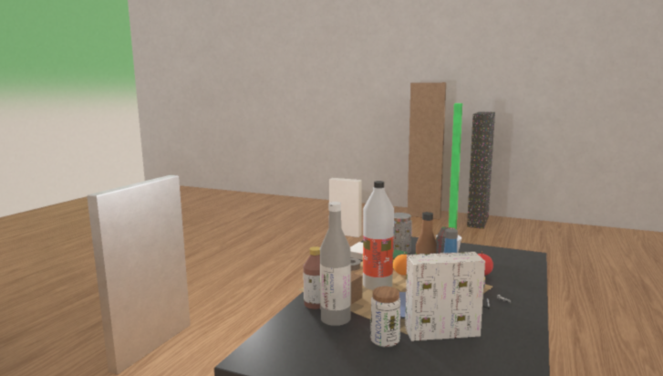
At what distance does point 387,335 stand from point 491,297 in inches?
15.89

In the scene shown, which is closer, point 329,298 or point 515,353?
point 515,353

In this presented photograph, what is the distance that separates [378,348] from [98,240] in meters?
1.438

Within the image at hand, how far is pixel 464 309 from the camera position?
1.070 metres

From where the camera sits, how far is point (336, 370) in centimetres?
97.2

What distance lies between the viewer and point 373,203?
130.6 centimetres

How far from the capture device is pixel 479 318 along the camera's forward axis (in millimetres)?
1078

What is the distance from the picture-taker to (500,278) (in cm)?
141.1

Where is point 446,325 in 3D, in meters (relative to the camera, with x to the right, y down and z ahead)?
(0.267, 0.319, 1.074)

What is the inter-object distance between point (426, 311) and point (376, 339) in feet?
0.427

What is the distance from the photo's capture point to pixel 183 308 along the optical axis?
2.482m

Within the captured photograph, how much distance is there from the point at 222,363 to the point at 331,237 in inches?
14.30

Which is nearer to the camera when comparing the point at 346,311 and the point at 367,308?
the point at 346,311

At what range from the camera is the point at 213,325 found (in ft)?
8.332

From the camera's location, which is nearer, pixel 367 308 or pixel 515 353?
pixel 515 353

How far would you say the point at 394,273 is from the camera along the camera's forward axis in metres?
1.465

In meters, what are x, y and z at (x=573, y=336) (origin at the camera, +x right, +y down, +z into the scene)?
(1.241, 0.762, 2.353)
